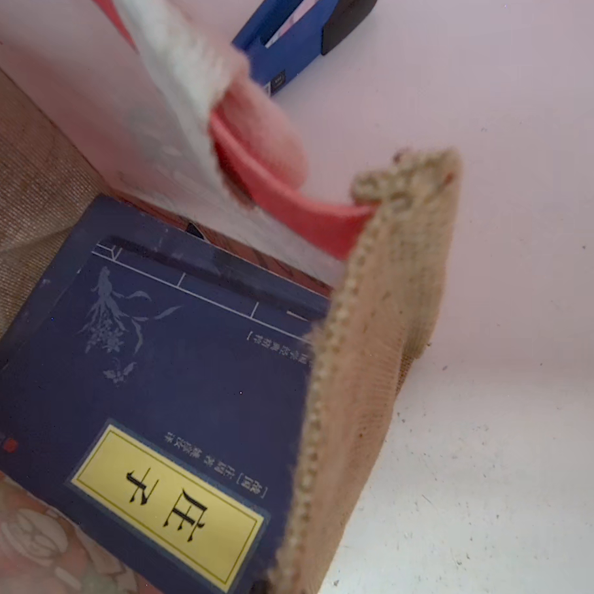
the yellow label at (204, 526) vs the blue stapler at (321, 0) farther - The blue stapler
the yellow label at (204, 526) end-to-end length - 3.6 in
